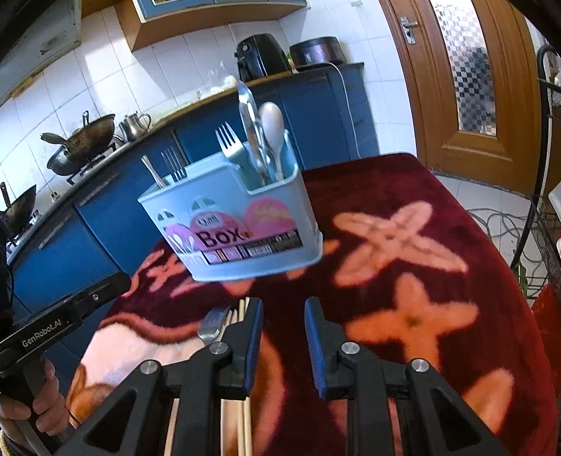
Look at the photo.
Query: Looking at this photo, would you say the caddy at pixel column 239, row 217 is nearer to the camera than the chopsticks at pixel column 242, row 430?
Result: No
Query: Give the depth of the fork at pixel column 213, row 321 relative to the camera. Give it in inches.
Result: 8.4 in
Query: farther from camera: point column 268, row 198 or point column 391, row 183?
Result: Point column 391, row 183
